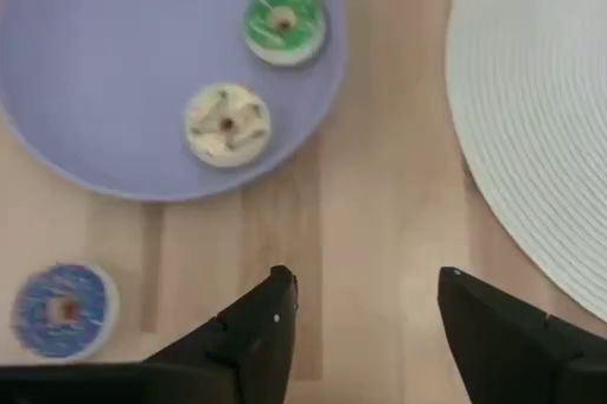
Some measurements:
Would an arrow drawn from the gripper pointing away from the cream donut at [227, 122] aim to the left or right?
right
To find the small blue-purple donut at [64, 308] in the image after spotting the green donut at [285, 26], should I look left or right?
left
After a 90-degree clockwise rotation of the image, is the small blue-purple donut at [64, 308] positioned above or below the cream donut at [227, 122]?
above
If the picture were mirrored top-to-bottom, would the cream donut at [227, 122] then sit nearer the bottom edge than the small blue-purple donut at [64, 308]?
yes
